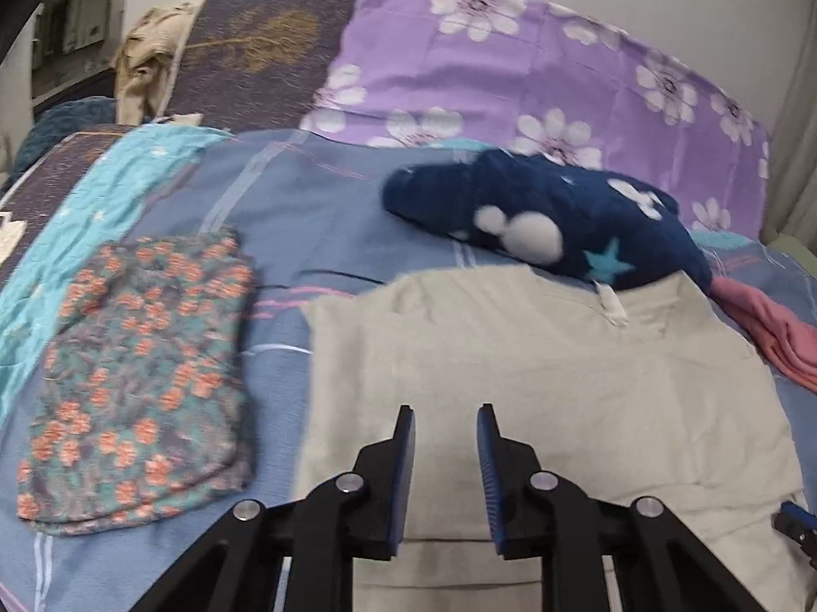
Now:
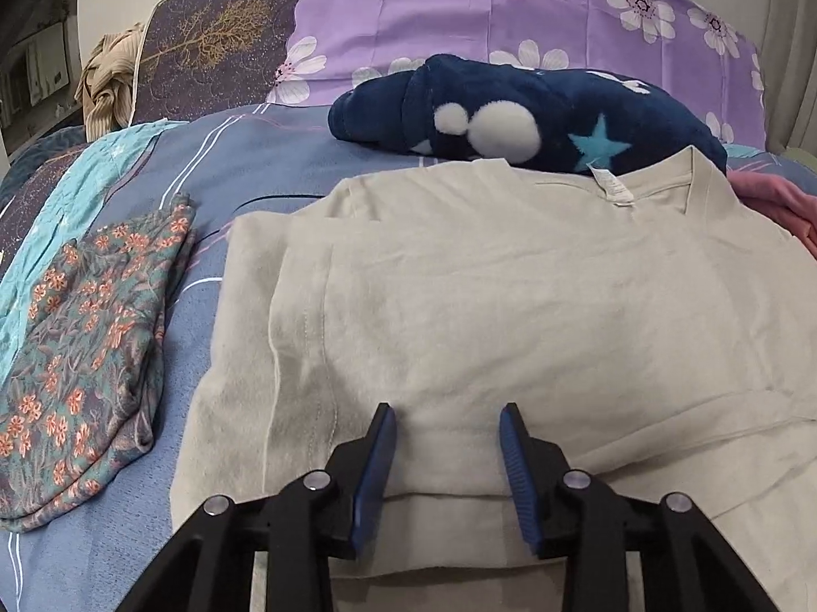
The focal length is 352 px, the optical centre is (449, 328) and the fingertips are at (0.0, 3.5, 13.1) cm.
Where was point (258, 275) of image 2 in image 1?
[346, 363]
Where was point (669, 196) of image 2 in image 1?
[654, 316]
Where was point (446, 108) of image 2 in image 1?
[489, 209]
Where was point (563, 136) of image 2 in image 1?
[580, 251]
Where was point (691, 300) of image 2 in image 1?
[652, 413]
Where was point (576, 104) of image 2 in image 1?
[597, 226]
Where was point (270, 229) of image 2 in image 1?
[348, 317]
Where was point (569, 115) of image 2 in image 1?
[589, 235]
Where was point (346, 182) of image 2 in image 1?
[405, 279]
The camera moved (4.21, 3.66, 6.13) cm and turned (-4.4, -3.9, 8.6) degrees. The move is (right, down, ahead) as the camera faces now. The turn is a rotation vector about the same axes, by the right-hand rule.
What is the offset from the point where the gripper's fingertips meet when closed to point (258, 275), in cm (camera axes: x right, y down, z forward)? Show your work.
In image 1: (346, 363)
Lens distortion: too large to triangulate
Depth ≈ 14.1 cm
Right of the camera ≈ -8.6 cm
Down from the camera ≈ -2.4 cm
Offset = (right, down, depth) − fingertips = (-8.6, -2.4, 14.1) − (0.0, 3.5, 13.1) = (-8.6, -5.9, 1.0) cm
If I closed now, would that point be between the fingertips? no
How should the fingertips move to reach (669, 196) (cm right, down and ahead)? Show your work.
In image 1: (654, 316)
Lens distortion: too large to triangulate
Depth ≈ 21.6 cm
Right of the camera ≈ 16.9 cm
Down from the camera ≈ -10.1 cm
Offset = (right, down, depth) − fingertips = (16.9, -10.1, 21.6) − (0.0, 3.5, 13.1) = (16.9, -13.6, 8.5) cm
If I closed now, would that point be between the fingertips? no
